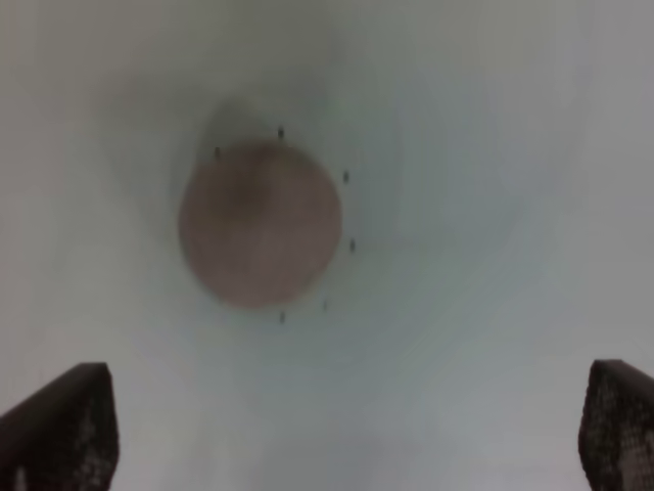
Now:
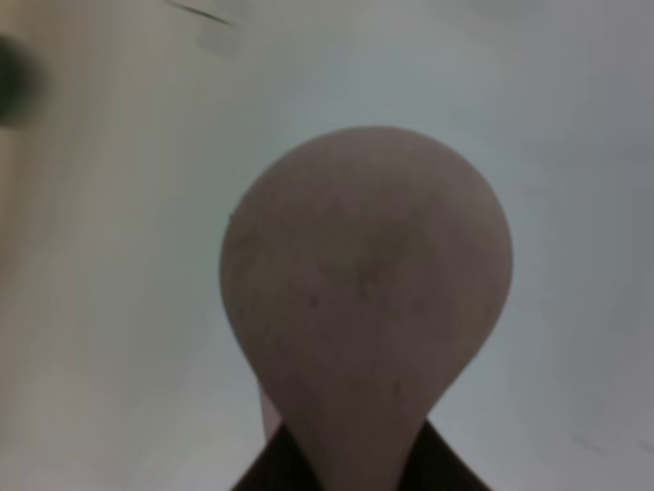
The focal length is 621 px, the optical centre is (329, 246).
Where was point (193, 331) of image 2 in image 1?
out of view
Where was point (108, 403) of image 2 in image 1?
out of view
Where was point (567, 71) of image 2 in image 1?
out of view
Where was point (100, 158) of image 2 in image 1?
out of view
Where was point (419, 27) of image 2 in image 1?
out of view
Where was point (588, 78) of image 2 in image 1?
out of view
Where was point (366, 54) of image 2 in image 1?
out of view
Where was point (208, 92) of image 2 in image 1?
out of view
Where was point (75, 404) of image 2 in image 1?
out of view
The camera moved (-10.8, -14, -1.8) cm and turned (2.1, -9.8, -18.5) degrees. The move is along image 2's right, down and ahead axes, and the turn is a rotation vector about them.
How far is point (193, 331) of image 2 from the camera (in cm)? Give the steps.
Match in image 1: out of view, so can't triangulate
Estimated depth ≈ 34.3 cm
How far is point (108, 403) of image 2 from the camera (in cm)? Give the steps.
Match in image 1: out of view, so can't triangulate
Estimated depth ≈ 34.8 cm
